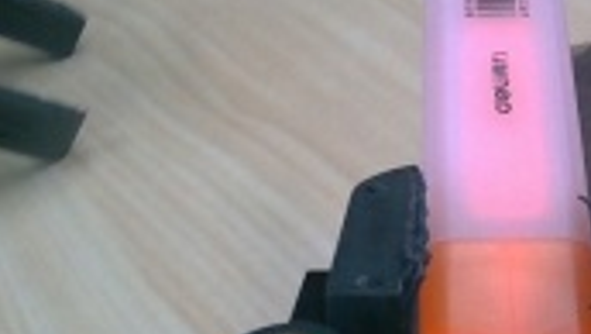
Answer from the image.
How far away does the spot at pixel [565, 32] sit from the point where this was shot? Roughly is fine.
13 cm
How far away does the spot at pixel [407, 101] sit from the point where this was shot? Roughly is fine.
30 cm
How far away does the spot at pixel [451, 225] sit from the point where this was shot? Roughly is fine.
10 cm
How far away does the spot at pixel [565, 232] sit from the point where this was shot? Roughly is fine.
9 cm
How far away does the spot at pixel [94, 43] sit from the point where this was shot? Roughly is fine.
38 cm
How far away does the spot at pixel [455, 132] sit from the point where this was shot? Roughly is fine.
11 cm
